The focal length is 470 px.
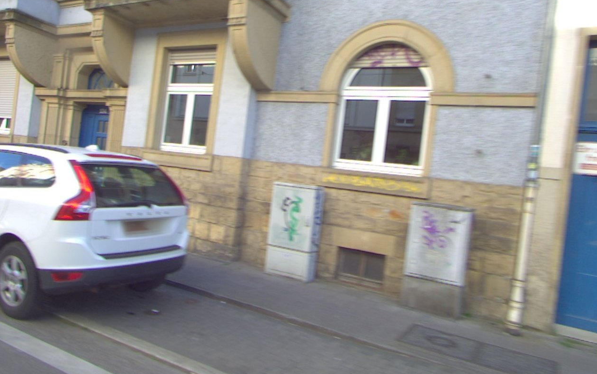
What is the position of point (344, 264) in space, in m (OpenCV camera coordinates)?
(0.72, 1.18, 7.45)

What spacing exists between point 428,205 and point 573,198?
5.82ft

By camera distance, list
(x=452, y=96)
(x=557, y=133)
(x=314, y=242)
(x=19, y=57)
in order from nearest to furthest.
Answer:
(x=557, y=133)
(x=452, y=96)
(x=314, y=242)
(x=19, y=57)

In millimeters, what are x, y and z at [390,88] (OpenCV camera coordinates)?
(1411, -1456, 7319)

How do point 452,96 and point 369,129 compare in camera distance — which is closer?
point 452,96

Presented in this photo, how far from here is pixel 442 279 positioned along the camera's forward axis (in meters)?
6.23

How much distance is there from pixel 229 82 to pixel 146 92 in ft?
6.71

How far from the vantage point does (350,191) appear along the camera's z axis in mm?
7329

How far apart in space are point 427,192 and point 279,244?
2343mm

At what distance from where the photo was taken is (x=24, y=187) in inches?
179

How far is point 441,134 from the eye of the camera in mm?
6745

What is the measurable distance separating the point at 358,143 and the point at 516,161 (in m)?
5.94

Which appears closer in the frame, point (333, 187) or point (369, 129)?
point (333, 187)

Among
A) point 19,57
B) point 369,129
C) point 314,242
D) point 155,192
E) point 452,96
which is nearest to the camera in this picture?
point 155,192

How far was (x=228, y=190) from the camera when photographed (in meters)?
8.06

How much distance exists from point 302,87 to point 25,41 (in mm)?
7014

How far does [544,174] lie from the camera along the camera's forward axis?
20.1ft

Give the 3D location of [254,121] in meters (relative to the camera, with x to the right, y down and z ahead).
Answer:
(-0.77, -1.10, 8.21)

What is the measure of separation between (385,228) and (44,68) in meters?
8.96

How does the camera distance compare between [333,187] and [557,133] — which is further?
[333,187]

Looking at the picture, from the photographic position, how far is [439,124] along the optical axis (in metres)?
6.77

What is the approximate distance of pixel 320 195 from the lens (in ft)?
23.9

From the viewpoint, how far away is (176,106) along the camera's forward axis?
36.2ft
